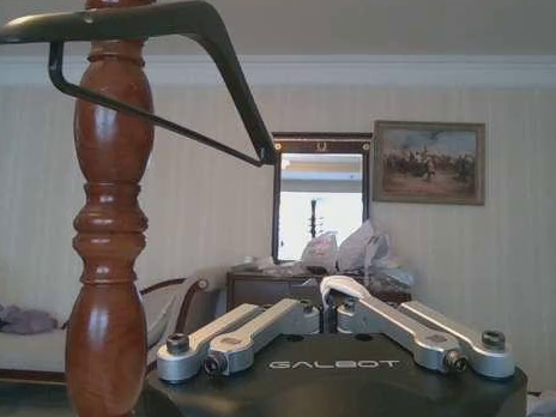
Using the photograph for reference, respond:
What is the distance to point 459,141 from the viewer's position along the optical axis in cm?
343.5

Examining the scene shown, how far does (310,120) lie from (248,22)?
2.921 ft

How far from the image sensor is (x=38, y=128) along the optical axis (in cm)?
377.4

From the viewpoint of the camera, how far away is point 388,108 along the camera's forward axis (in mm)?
3511

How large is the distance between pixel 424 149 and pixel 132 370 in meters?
3.27

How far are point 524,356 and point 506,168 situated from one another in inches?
52.34

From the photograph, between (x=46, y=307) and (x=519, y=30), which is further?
(x=46, y=307)

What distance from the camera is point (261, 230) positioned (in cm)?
353.5

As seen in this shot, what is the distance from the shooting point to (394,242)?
11.254 feet

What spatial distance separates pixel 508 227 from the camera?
3358 millimetres

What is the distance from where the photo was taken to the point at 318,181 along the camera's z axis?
3.49 metres

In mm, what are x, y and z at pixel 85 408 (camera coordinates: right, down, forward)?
(-187, 194, 475)

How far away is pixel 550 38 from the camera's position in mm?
3097

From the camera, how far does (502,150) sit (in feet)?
11.17

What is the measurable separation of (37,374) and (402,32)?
3.13 meters

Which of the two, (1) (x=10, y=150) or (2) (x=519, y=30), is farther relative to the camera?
(1) (x=10, y=150)

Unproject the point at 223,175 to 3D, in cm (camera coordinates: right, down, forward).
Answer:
(-40.9, -25.3, 359.8)

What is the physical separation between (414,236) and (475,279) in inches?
20.64

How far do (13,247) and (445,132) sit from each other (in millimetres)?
3400

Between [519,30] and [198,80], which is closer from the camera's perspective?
[519,30]

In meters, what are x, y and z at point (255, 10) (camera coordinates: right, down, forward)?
(-0.135, -1.224, 2.858)
